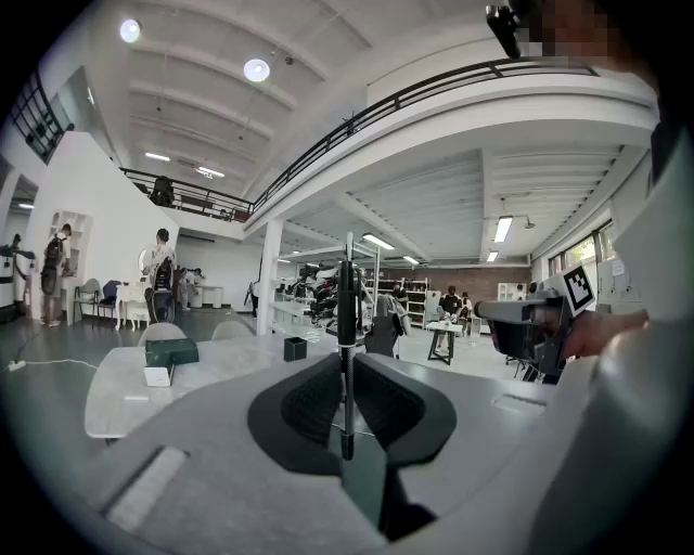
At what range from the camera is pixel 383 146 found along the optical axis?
1405 mm

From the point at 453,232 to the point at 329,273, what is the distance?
11.187ft

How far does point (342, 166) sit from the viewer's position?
179.4 centimetres

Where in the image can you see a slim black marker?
(347, 315)

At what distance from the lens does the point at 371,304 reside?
2.094m

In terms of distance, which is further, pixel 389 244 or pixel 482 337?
pixel 482 337

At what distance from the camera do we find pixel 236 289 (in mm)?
5749

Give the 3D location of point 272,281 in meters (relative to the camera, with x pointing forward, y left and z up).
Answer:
(3.023, 1.470, -0.112)

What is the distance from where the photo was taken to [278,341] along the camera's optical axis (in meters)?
1.076

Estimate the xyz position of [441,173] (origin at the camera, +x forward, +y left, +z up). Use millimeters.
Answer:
(1803, -1249, 1359)

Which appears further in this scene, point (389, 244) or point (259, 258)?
point (259, 258)

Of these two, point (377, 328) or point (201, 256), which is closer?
point (377, 328)

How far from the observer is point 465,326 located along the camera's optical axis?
16.635 feet

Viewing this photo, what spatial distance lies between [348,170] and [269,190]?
12.214 ft

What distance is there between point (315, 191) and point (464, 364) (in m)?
4.393

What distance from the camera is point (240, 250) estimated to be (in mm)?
5736

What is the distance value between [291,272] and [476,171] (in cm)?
707.3

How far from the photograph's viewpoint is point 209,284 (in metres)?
4.940
